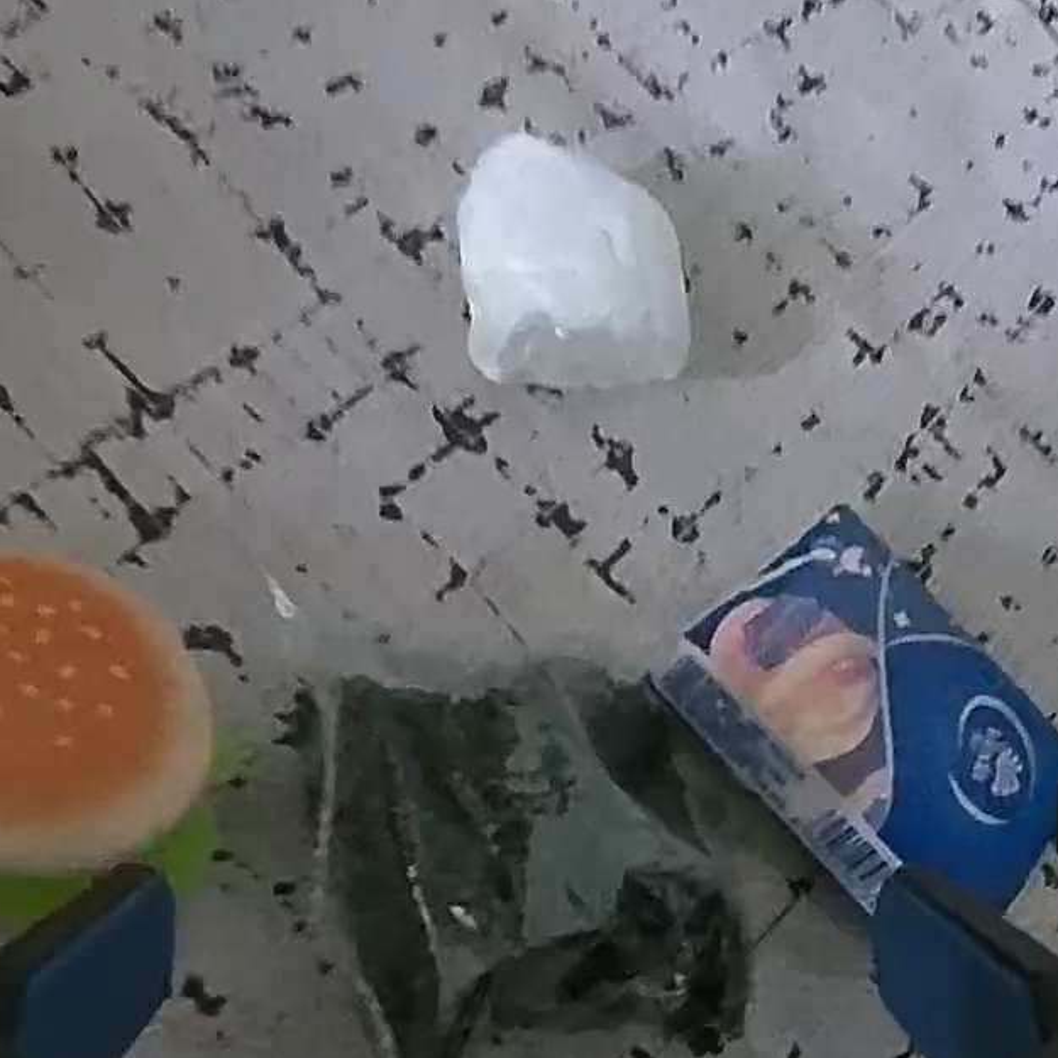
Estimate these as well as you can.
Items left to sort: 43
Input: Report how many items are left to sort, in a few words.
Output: 43 items left
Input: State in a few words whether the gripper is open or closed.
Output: It is open.
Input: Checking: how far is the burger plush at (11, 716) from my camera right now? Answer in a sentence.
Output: The burger plush at (11, 716) lies at roughly 15.4 cm from the camera.
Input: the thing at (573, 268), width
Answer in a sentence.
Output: In reality, the thing at (573, 268) is 4.2 cm wide.
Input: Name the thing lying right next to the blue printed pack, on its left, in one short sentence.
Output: A dark, shiny, crumpled plastic-looking item lies to the left of the blue pack.
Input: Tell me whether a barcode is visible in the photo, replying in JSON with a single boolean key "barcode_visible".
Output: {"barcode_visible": true}
